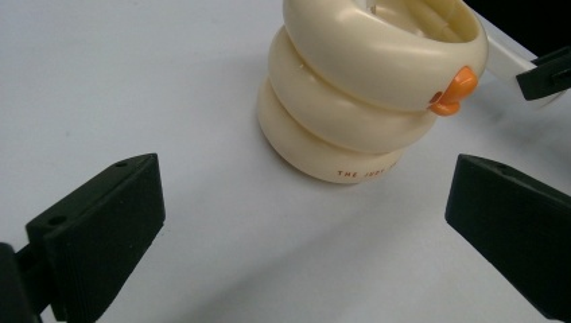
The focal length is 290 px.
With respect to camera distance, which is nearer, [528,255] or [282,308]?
[528,255]

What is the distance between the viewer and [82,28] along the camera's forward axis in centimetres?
20.2

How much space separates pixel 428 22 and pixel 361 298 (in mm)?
160

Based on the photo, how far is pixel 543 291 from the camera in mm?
67

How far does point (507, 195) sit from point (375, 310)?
0.10 m

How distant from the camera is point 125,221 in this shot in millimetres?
71

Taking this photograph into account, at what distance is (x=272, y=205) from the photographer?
0.17m

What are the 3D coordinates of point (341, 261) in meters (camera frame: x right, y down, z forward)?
(0.031, 0.054, 0.156)

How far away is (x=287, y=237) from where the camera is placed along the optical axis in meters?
0.16

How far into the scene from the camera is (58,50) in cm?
18.6

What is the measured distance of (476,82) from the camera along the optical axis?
119 mm

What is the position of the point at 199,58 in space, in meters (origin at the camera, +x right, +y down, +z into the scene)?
(-0.063, -0.077, 0.217)

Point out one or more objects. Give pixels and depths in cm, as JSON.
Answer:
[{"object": "small orange beak", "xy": [455, 92], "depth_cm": 11.8}]

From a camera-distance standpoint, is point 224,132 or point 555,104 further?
point 555,104

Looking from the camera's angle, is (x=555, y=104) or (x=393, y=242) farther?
(x=555, y=104)

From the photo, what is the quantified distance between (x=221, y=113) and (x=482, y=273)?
19.2cm

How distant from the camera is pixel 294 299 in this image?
13.9 centimetres
